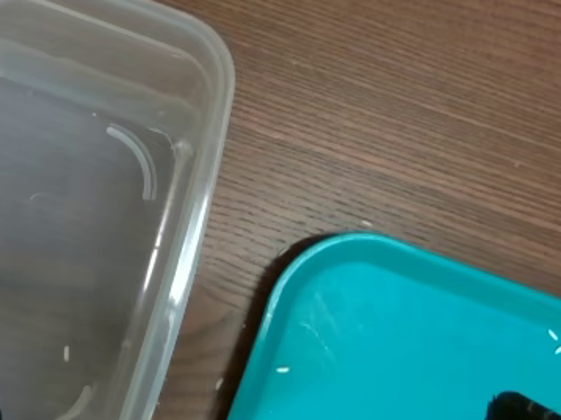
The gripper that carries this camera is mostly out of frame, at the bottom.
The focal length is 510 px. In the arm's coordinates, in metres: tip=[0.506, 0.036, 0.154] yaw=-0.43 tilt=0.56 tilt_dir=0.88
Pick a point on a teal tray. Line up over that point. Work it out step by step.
Teal tray: at (401, 334)
Spot straight below the gripper: (191, 327)
Gap right in the picture ≈ 0.108 m
Gap up in the picture ≈ -0.005 m
Picture right, in the arm's axes = (cos(yaw), sin(yaw)) = (cos(-0.43), sin(-0.43)) = (0.909, -0.417)
Picture up, in the arm's axes = (-sin(yaw), cos(yaw)) = (0.417, 0.909)
Move = gap right · picture right + gap up · picture up = 0.108 · (0.909, -0.417) + (-0.005) · (0.417, 0.909) = (0.096, -0.050) m
Target = tip + move = (0.506, 0.036) + (0.096, -0.050) = (0.602, -0.014) m
Distance to move = √(0.096² + (-0.050)²) = 0.108 m
Lined up already (within 0.02 m)? 0.108 ≥ 0.02, so no
